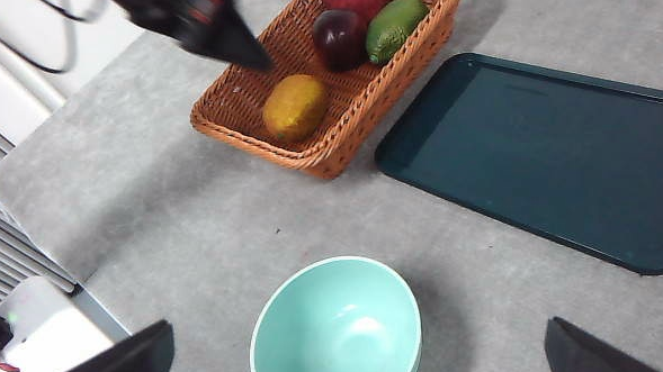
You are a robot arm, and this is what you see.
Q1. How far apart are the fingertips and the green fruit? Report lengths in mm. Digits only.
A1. 435

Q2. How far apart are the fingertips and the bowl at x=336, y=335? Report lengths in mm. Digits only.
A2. 274

